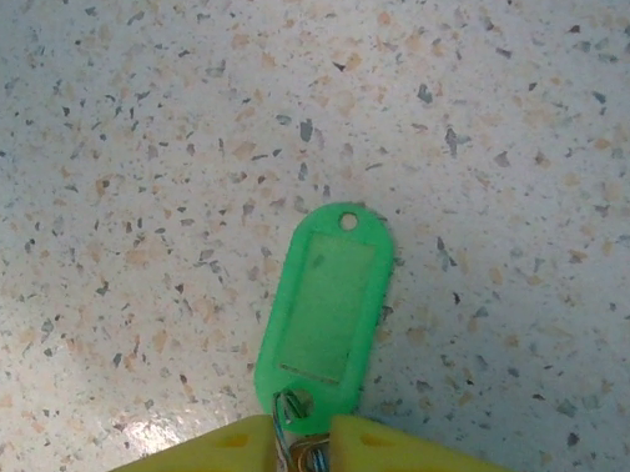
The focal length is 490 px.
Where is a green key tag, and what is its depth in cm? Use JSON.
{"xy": [338, 262], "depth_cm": 10.4}
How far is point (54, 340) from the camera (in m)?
0.119
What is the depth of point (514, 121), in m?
0.099
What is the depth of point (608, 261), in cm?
9.3
